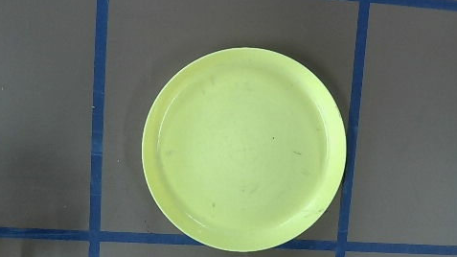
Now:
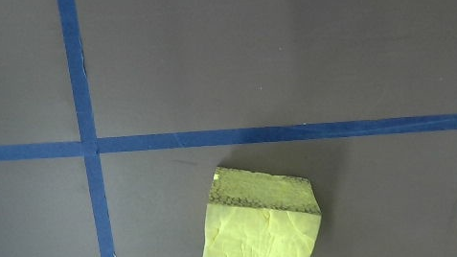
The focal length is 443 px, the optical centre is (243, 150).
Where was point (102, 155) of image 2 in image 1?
out of view
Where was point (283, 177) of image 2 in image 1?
out of view
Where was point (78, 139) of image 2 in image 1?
out of view
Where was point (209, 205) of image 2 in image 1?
out of view
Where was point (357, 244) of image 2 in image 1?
out of view
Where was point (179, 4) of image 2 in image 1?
out of view
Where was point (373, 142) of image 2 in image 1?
[20, 243]
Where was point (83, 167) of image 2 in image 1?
out of view
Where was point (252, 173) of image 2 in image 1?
out of view
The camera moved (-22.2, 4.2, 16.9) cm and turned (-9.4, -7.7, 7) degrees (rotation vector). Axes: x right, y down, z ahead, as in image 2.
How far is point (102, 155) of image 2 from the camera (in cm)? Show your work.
Same point in image 1: out of view, so can't triangulate
Estimated depth ≈ 28.0 cm
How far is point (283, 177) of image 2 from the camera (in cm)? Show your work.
Same point in image 1: out of view, so can't triangulate
Estimated depth ≈ 27.7 cm
